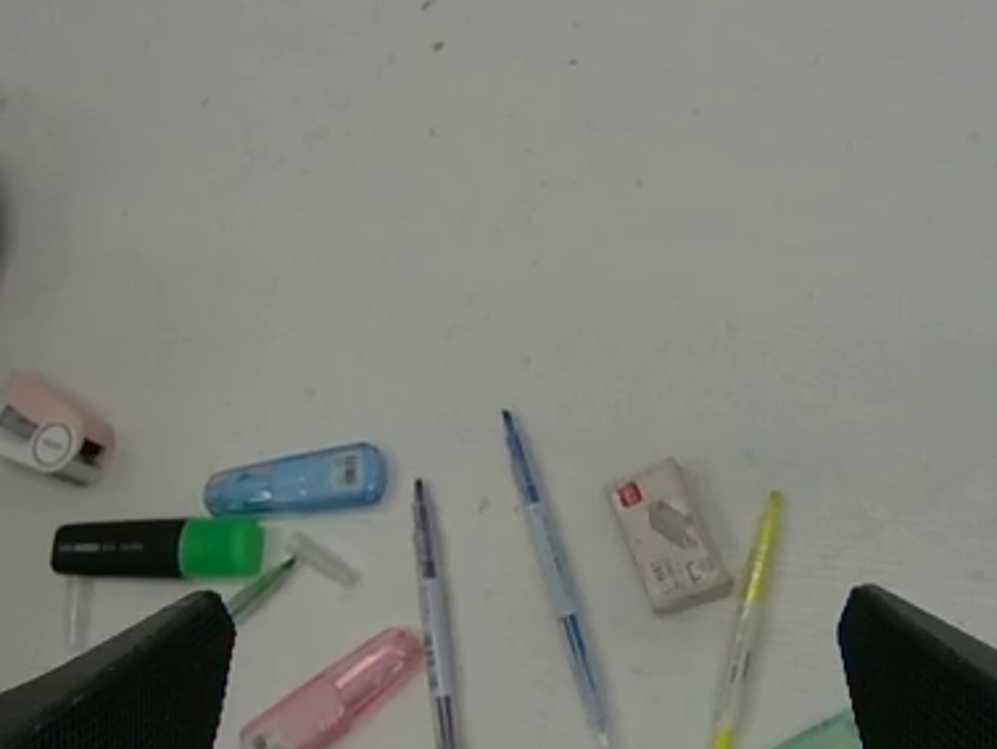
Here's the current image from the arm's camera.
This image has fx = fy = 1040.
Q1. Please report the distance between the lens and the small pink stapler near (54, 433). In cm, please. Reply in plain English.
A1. Relative to the camera, the small pink stapler near (54, 433) sits at a depth of 47.5 cm.

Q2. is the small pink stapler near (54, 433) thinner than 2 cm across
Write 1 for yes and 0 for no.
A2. 0

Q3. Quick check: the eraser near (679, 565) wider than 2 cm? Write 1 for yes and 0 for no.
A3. 1

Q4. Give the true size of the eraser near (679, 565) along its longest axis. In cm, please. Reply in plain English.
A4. The real-world length of the eraser near (679, 565) comes to approximately 5.5 cm.

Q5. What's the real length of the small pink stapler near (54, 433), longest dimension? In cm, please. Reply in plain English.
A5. The longest side of the small pink stapler near (54, 433) is approximately 6.0 cm.

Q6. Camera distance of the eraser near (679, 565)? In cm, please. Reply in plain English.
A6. Looking through the camera, the eraser near (679, 565) is about 39.5 cm away.

